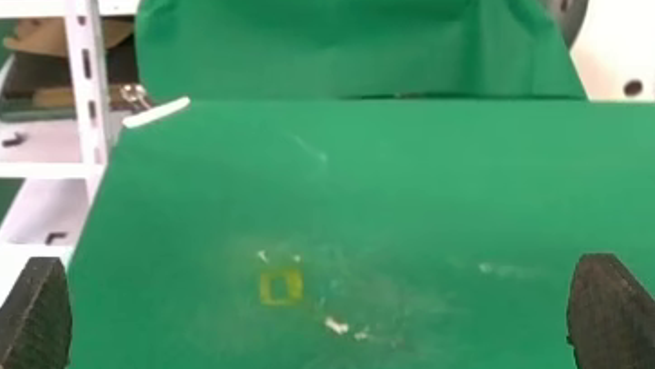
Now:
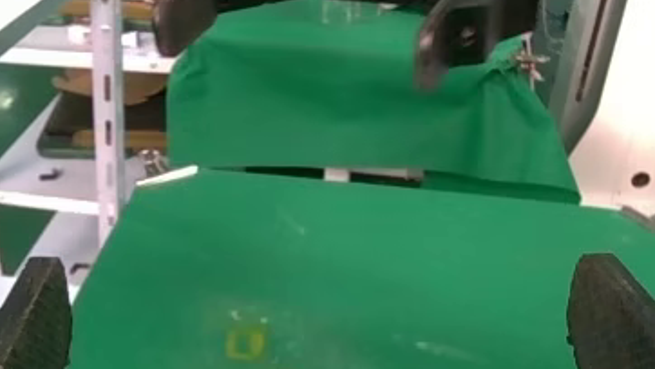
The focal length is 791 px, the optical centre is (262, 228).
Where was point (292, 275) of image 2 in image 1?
[320, 206]
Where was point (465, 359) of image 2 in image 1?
[537, 278]
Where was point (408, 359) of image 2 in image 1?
[472, 285]
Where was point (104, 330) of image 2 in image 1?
[114, 291]
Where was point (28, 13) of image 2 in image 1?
out of view
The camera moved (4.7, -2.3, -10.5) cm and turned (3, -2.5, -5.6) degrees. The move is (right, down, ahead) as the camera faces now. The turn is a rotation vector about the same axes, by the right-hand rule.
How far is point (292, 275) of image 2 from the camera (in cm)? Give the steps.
Same point in image 1: (320, 206)
Lens distortion: small
With the camera's turn undone = (320, 206) rotated by (-3, 2.5, 5.6) degrees = (355, 255)
Disparity in x = 355 - 292 = 63 px
Pixels from centre = 355 - 262 = 93 px
Depth = (focal length × move right - pixels from centre × move ahead) / disparity = (791 × 4.7 - 93 × (-10.5)) / 63 = (3717.7 - (-976.5)) / 63 = 4694.2 / 63 = 74.5 cm
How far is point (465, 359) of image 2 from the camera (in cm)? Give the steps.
Same point in image 1: (537, 278)
Lens distortion: small
With the camera's turn undone = (537, 278) rotated by (-3, 2.5, 5.6) degrees = (570, 350)
Disparity in x = 570 - 465 = 105 px
Pixels from centre = 570 - 262 = 308 px
Depth = (focal length × move right - pixels from centre × move ahead) / disparity = (791 × 4.7 - 308 × (-10.5)) / 105 = (3717.7 - (-3234)) / 105 = 6951.7 / 105 = 66.2 cm
